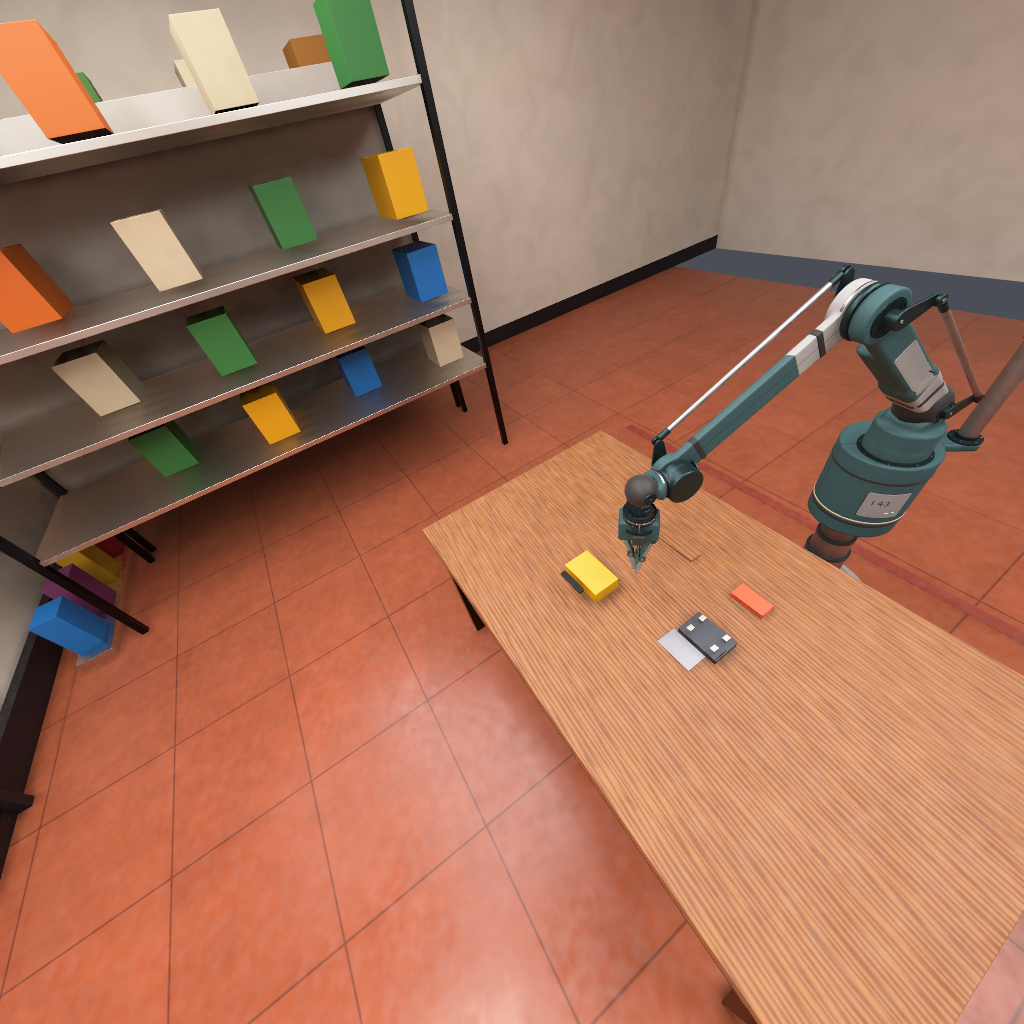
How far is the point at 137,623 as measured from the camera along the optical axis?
2576 millimetres

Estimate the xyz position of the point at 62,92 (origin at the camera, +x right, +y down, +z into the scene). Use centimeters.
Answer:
(-169.3, -158.0, 150.6)

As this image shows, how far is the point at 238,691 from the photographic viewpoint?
7.269ft

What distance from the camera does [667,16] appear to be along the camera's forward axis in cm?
405.0

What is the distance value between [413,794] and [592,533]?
1.367m

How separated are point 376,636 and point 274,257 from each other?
224.9 cm

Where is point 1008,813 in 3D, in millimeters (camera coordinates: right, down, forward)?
(1023, 621, 824)

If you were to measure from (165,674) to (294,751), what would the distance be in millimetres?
1115

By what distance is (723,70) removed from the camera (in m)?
4.666

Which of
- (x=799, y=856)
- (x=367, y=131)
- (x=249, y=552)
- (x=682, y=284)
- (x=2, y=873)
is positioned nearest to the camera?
(x=799, y=856)

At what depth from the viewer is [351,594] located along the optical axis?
2.562m

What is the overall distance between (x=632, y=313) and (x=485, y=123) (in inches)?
94.73

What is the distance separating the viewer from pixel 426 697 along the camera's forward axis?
201.2cm

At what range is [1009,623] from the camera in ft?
5.891

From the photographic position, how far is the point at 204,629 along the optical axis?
8.422 ft

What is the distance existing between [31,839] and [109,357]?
7.778ft

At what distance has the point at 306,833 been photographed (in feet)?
5.553

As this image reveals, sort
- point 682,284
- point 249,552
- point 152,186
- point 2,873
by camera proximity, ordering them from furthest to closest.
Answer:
point 682,284 > point 249,552 > point 152,186 > point 2,873

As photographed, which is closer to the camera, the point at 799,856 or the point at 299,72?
the point at 799,856

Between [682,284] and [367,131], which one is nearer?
[367,131]

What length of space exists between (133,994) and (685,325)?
5854 mm

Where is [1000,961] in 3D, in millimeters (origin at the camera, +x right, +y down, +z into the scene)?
(1434, 1320, 1173)
